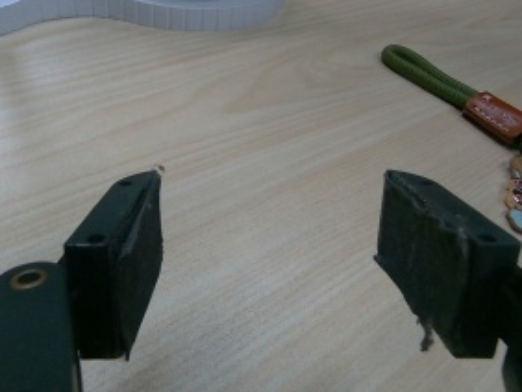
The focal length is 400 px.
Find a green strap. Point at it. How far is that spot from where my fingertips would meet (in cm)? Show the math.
Where the fingertips would meet: pixel (272, 196), depth ≈ 11.4 cm
Green strap: pixel (400, 58), depth ≈ 26.4 cm
Forward = object depth - fingertip depth = 26.4 - 11.4 = 15.0 cm
Right of the fingertips ≈ 9.7 cm
Down from the fingertips ≈ -8.1 cm
Distance = sqrt(forward^2 + right^2 + down^2) = sqrt(15.0^2 + 9.7^2 + (-8.1)^2) = 19.6 cm
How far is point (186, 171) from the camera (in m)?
0.173
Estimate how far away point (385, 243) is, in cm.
9.8
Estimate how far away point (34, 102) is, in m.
0.191
